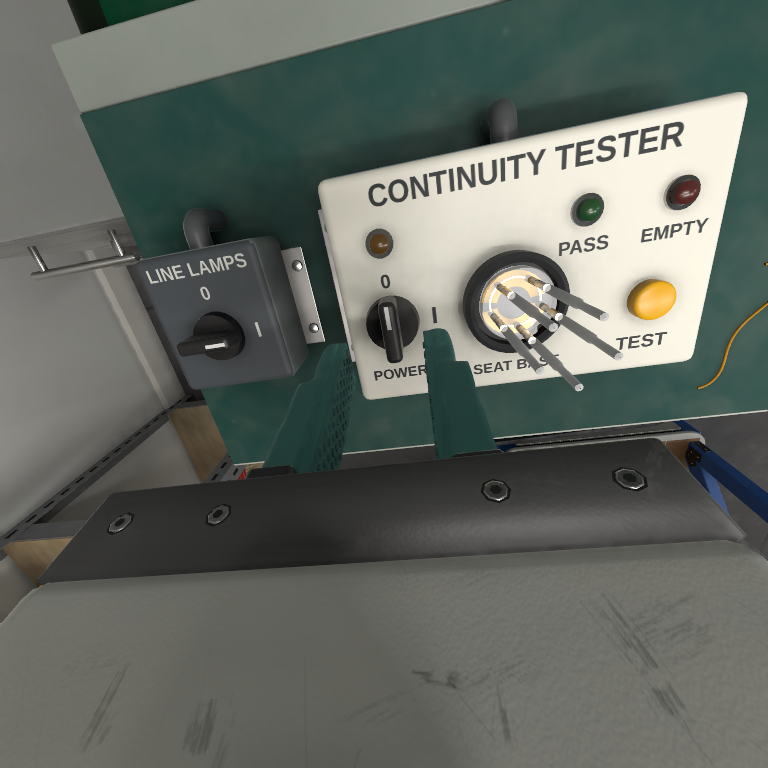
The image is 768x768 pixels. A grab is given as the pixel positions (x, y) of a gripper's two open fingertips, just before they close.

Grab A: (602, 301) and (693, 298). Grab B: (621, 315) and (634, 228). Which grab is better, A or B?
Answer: A

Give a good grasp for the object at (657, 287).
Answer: [[624, 335], [673, 258]]

